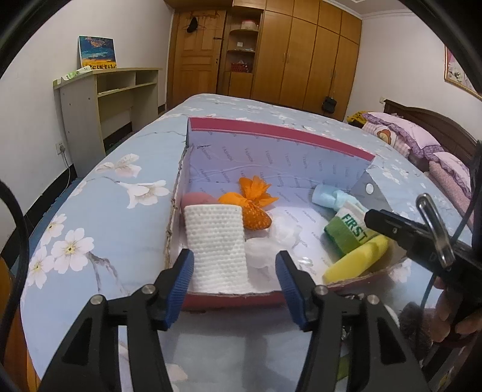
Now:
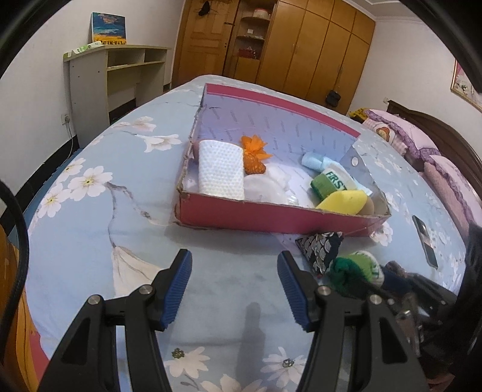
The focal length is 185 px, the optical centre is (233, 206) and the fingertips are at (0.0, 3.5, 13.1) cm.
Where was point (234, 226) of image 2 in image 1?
[237, 307]
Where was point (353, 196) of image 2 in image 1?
[374, 249]
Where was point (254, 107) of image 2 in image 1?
[251, 141]
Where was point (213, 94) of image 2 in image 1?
[199, 130]
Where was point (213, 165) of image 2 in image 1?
[204, 239]
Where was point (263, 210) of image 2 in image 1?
[271, 298]
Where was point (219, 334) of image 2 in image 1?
out of view
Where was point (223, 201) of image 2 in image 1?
[219, 299]
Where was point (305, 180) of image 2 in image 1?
[317, 223]
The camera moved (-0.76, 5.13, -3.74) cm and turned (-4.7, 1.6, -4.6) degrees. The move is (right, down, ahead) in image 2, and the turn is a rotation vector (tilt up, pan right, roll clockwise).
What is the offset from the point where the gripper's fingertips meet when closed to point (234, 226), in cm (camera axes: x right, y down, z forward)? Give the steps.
Match in image 1: (237, 307)
Lens distortion: too large to triangulate
Estimated depth: about 17.5 cm
Right of the camera = (x - centre x) * depth / focal length = (234 - 233) * 17.5 / 185 = 0.1 cm
Down from the camera = (y - centre y) * depth / focal length = (226 - 206) * 17.5 / 185 = 1.9 cm
Offset = (right, down, depth) - fingertips = (0.1, 1.9, 17.5) - (0.0, 3.5, 13.1) = (0.1, -1.6, 4.4) cm
If I closed now, would that point be between the fingertips? no
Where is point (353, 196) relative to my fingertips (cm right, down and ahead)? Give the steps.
Match in image 1: (374, 249)
Lens distortion: too large to triangulate
Estimated depth: about 17.3 cm
Right of the camera: about 13.2 cm
Down from the camera: about -1.0 cm
Offset = (right, down, depth) - fingertips = (13.2, -1.0, 17.3) - (0.0, 3.5, 13.1) = (13.2, -4.5, 4.2) cm
If I closed now, would that point be between the fingertips? no
